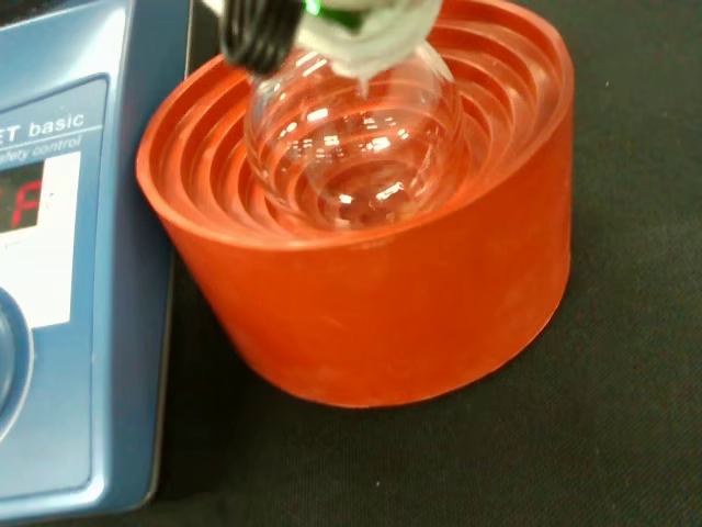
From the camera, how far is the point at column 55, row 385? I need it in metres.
Approx. 0.127 metres.
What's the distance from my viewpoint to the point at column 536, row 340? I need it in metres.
Approx. 0.152 metres.
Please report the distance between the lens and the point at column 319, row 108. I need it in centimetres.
Approx. 14.3 centimetres.
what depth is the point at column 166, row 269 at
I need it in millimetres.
Approx. 153 millimetres.
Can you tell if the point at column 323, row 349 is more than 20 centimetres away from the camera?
No.
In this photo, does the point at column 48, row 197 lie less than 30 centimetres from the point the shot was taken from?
Yes.
